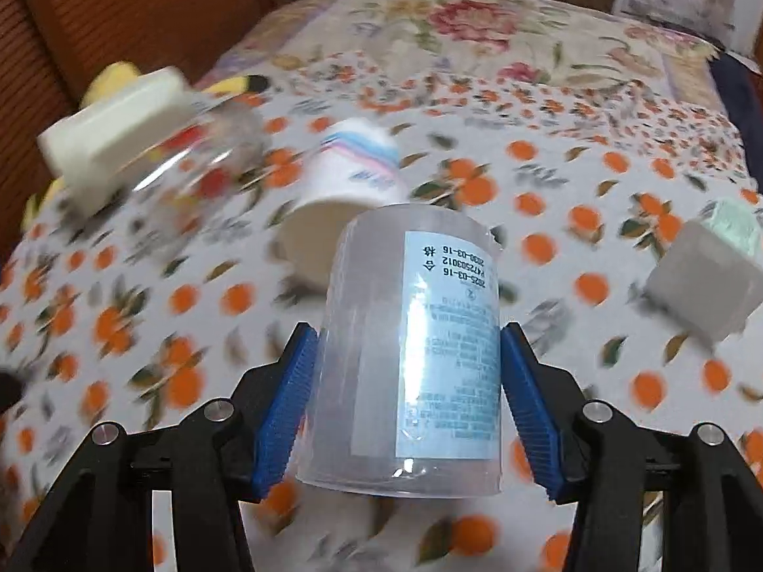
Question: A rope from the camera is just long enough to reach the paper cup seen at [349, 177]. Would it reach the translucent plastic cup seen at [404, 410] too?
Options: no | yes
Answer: yes

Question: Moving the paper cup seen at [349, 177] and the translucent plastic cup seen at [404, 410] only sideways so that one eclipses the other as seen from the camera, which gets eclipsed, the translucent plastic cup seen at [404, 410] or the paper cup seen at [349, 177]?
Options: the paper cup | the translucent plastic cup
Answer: the paper cup

